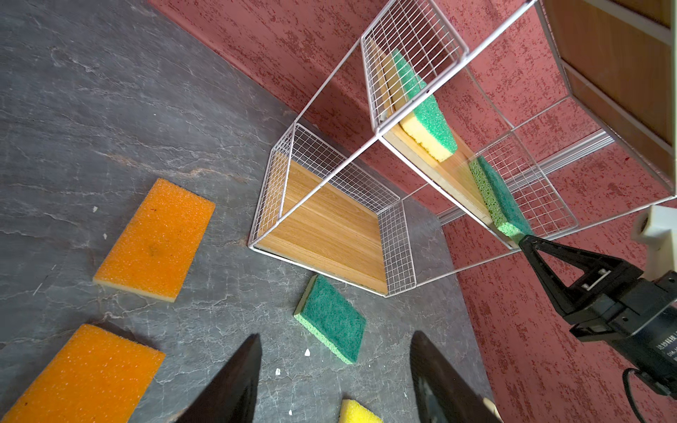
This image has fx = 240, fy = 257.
Would a person carrying the orange sponge at [146, 263] over to the rectangular green sponge at [325, 312] have to move it toward the right or the left side of the photo?
A: left
B: right
=> B: right
So to get the orange sponge at [146, 263] to the rectangular green sponge at [325, 312], are we moving it closer to the camera or farther from the camera?
A: farther
B: closer
=> A: farther
